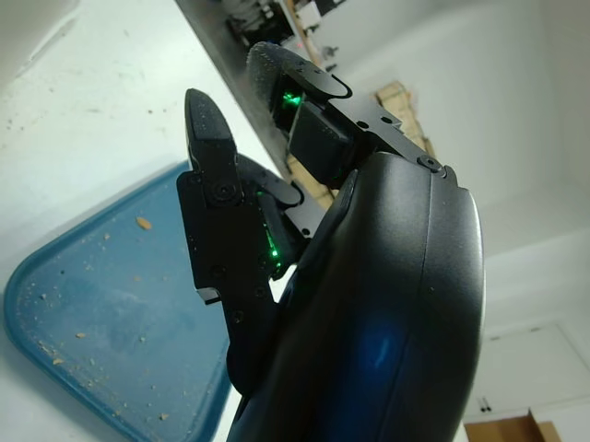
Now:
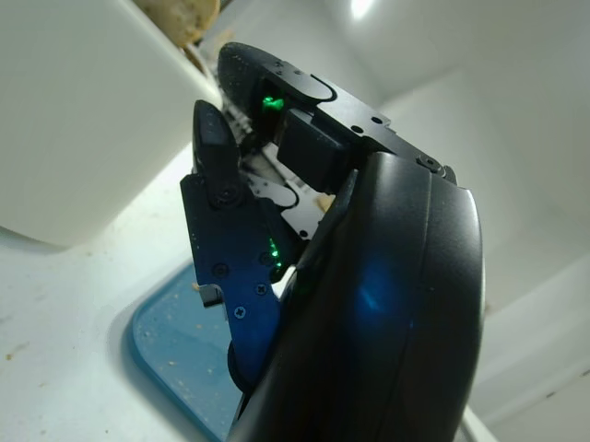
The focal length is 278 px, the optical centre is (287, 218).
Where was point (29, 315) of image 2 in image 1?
out of view
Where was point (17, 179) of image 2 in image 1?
out of view
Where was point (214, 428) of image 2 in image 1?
[135, 414]
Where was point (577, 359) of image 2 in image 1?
[530, 316]
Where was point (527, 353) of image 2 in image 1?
[487, 300]
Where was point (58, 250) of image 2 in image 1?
out of view
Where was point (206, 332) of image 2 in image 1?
[146, 286]
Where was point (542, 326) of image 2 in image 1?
[510, 281]
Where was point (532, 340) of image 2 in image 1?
[495, 291]
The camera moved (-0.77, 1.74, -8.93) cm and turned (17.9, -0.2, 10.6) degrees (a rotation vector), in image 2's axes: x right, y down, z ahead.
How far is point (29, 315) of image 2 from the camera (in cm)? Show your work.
Match in image 1: out of view, so can't triangulate
Depth: about 16.2 cm
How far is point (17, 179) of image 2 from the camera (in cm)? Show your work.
Match in image 1: out of view, so can't triangulate
Depth: about 16.1 cm
